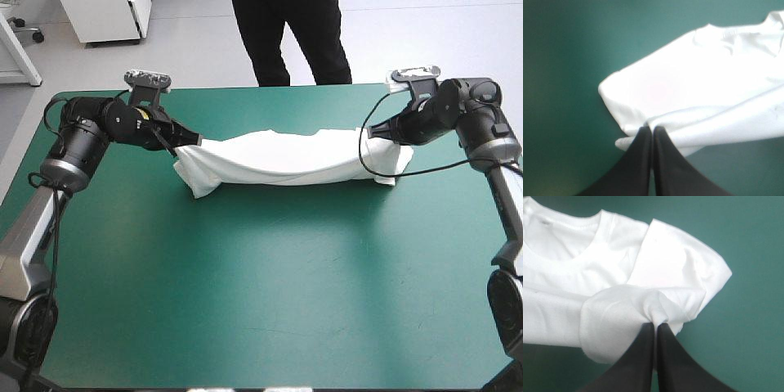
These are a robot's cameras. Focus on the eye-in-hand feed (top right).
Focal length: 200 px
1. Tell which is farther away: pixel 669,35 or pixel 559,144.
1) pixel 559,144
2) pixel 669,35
2) pixel 669,35
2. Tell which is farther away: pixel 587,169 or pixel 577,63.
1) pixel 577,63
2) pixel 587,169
1) pixel 577,63
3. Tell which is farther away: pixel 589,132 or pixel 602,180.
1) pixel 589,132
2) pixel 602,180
1) pixel 589,132
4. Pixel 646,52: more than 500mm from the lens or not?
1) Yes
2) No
2) No
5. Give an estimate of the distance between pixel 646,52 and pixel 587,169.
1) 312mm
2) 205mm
2) 205mm
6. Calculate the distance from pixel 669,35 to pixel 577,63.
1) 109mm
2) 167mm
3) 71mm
2) 167mm
